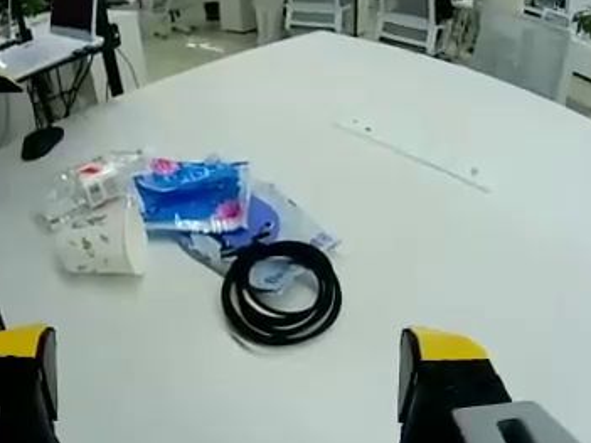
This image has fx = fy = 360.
Of point <371, 283> and point <468, 145>, the one in front from the camera's view is point <371, 283>.
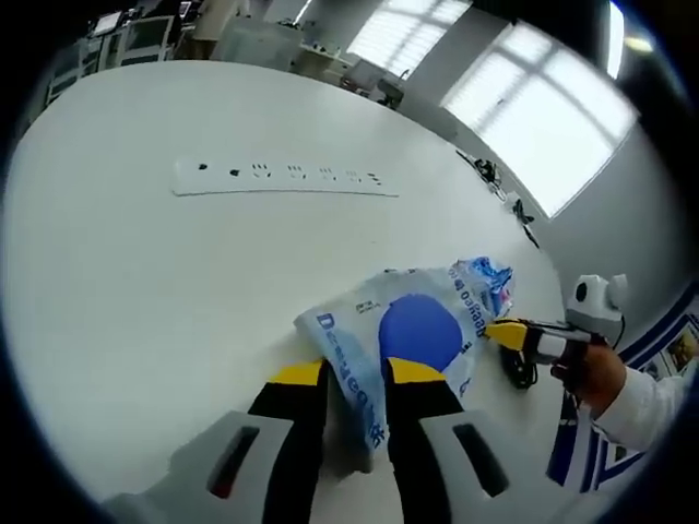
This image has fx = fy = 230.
Of point <431, 155> and point <492, 372>, the one in front from the camera's view is point <492, 372>.
